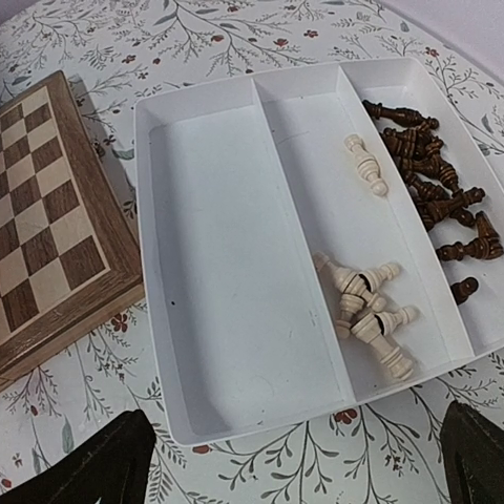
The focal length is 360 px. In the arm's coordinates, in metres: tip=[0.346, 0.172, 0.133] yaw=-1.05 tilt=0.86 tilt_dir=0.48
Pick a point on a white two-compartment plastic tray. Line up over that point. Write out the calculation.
White two-compartment plastic tray: pixel (250, 186)
Where the gripper would land: (286, 416)
Error right in the picture: about -0.025 m
Error up in the picture: about 0.165 m
Picture right, in the arm's axes = (cos(yaw), sin(yaw)) = (cos(-1.05), sin(-1.05)) = (0.498, -0.867)
Picture up, in the arm's axes = (-sin(yaw), cos(yaw)) = (0.867, 0.498)
Move = error right * picture right + error up * picture up = -0.025 * (0.498, -0.867) + 0.165 * (0.867, 0.498) = (0.131, 0.104) m
Goal = tip + move = (0.346, 0.172) + (0.131, 0.104) = (0.477, 0.276) m
Distance to move = sqrt(0.131^2 + 0.104^2) = 0.167 m
Lined up already (within 0.02 m)? 0.167 >= 0.02, so no
